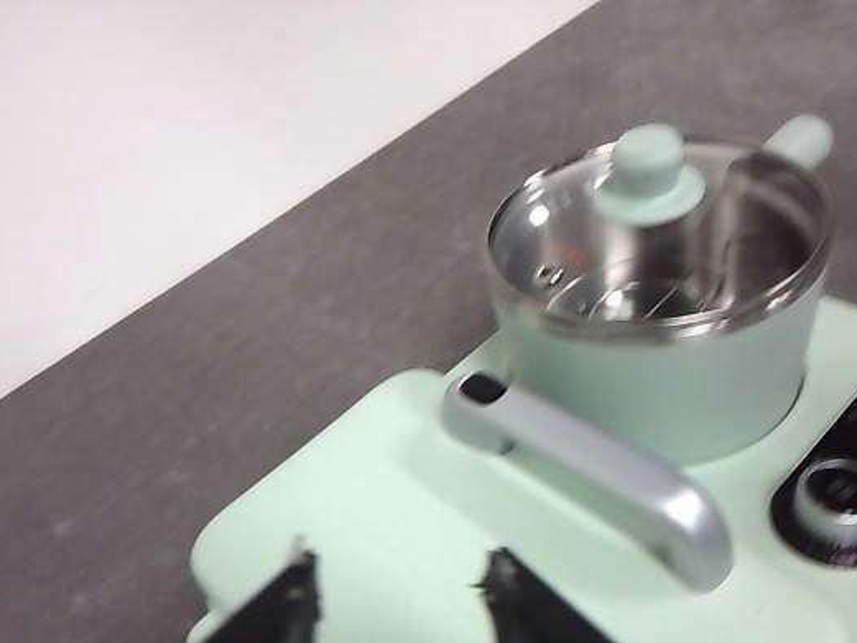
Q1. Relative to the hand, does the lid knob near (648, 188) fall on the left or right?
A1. Right.

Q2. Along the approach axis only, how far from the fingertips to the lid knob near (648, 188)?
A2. Around 23.9 cm to go.

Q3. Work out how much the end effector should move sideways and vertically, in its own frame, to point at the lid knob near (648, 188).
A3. The gripper should go 10.8 cm to the right and 4.1 cm up.

